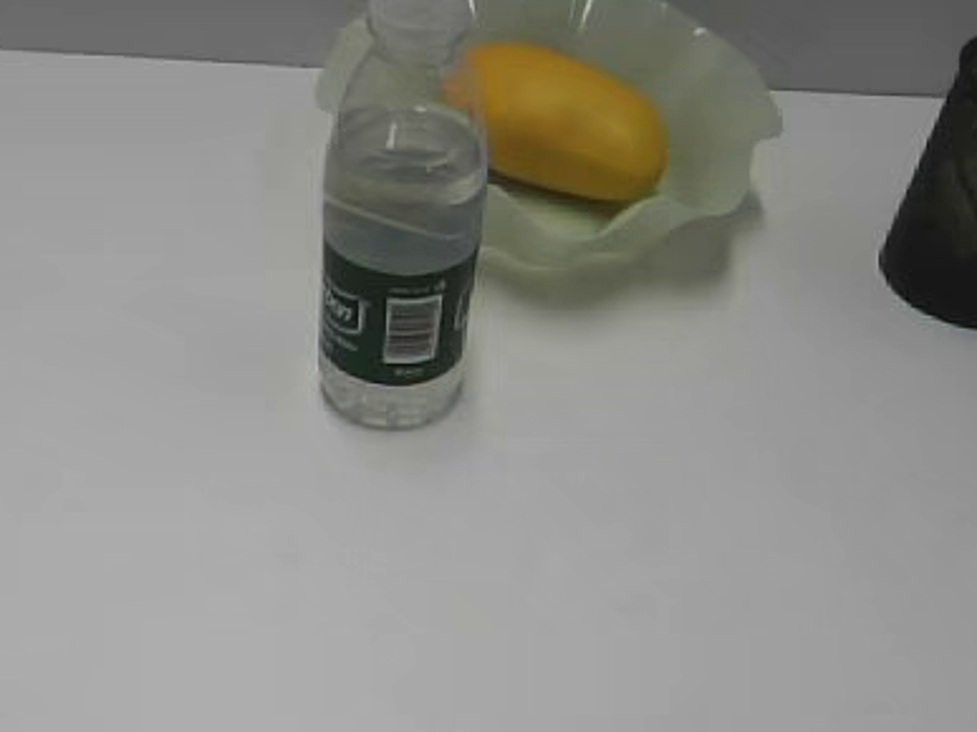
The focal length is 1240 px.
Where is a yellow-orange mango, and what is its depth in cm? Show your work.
Position in the image: (561, 119)
Edges: (546, 191), (581, 62)
Size in pixels = √((581 - 546)² + (191 - 62)²) = 134 px
Real size ≈ 6.1 cm
Depth = focal length × real size / size in pixels = 1240 × 6.1 / 134 = 56.4 cm
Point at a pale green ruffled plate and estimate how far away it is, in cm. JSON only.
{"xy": [713, 165], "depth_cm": 59.3}
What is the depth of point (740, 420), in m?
0.515
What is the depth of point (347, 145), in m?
0.433
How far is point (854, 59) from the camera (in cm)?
68.3
